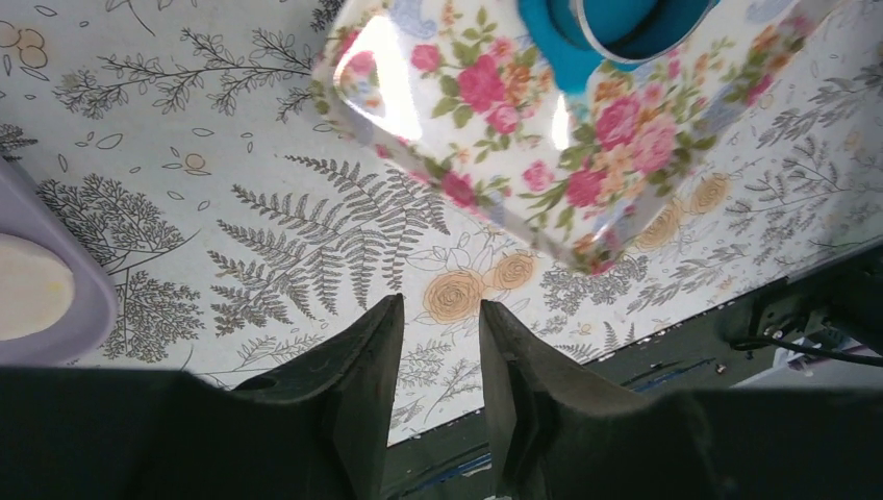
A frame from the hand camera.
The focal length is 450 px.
Operator: can u tell if the dough @ (34, 273) is left or right of gripper
Robot: Left.
Operator: The dough @ (34, 273): still ahead of the fingertips after they advance 65 millimetres in the direction they face?
Robot: No.
